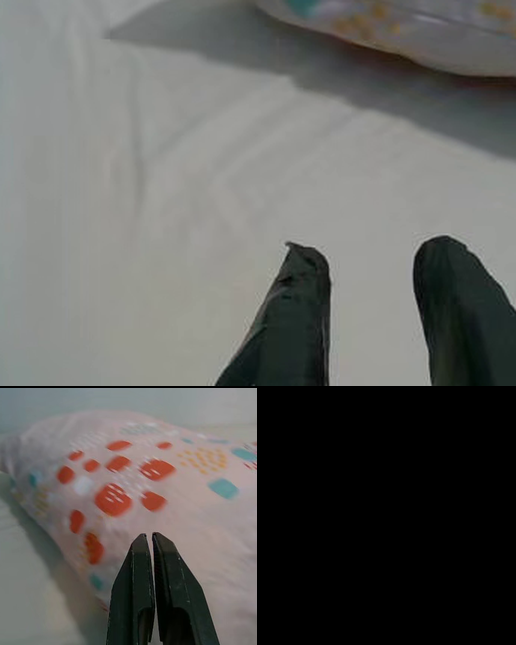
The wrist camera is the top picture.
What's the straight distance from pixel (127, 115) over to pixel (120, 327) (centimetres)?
It comes to 19.0 cm.
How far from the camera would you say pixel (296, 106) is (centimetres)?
43.4 cm.
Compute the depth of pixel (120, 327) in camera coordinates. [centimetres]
About 34.5 cm.
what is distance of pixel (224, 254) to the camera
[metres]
Somewhere near 0.361 m.
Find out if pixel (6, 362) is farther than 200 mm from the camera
Yes.
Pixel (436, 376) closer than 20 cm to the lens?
Yes.
